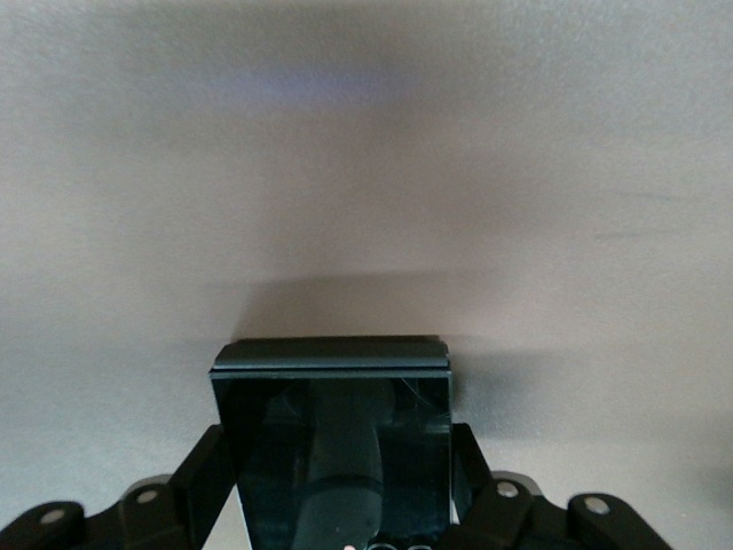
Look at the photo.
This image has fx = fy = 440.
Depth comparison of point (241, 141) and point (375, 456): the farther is point (375, 456).
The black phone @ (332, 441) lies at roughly 13.7 centimeters from the camera.
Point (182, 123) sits 11.1 centimeters from the camera.
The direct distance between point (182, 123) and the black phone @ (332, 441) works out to 10.0 centimeters.
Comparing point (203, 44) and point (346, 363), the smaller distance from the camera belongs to point (203, 44).
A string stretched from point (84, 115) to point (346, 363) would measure 9.5 centimeters.
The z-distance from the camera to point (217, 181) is 11.8 centimeters.
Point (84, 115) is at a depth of 11.1 centimeters.
